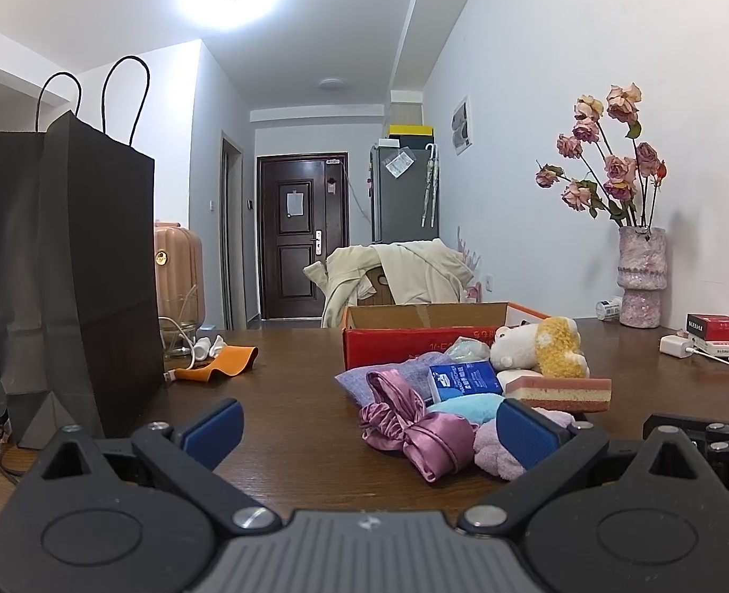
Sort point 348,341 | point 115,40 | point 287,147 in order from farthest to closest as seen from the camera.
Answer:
point 287,147 > point 115,40 > point 348,341

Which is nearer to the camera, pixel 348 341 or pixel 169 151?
pixel 348 341

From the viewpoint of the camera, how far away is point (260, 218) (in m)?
4.85

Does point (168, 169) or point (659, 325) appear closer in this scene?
point (659, 325)

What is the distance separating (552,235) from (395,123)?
2892mm

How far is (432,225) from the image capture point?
10.720ft

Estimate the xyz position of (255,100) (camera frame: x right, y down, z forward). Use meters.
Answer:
(-1.259, -2.265, 4.076)

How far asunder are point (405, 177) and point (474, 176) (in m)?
1.01

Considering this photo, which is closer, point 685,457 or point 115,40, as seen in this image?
point 685,457

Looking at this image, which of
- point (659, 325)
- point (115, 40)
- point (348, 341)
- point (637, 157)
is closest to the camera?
point (348, 341)

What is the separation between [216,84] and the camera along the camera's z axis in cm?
308.2

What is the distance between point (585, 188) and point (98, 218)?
93.4 centimetres

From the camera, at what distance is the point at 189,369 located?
561 mm

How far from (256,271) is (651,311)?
4621mm

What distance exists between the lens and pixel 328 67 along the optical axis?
3375 millimetres

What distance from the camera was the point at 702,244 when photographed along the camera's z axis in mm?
631

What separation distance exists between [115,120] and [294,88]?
78.23 inches

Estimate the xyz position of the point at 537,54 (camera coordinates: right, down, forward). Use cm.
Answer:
(69.2, -97.9, 127.2)

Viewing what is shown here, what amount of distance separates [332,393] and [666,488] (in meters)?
0.45

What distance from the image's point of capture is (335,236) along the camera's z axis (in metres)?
4.93

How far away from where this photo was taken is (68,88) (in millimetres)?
2434

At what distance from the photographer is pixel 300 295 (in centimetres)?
497.5

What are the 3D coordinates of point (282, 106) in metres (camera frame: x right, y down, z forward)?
(-0.999, -2.298, 4.360)
